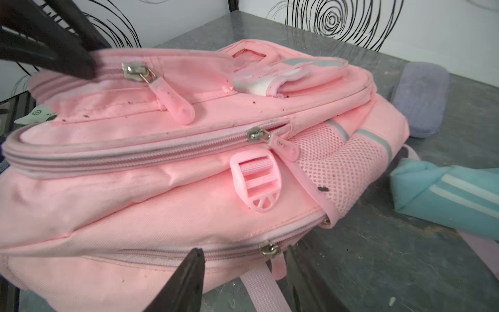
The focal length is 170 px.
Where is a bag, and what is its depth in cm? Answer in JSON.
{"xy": [118, 192], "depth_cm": 9.5}
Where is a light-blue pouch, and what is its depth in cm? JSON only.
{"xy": [432, 200], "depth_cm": 16.3}
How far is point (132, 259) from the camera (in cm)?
11.2
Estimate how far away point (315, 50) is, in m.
0.430
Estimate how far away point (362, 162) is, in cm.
14.1
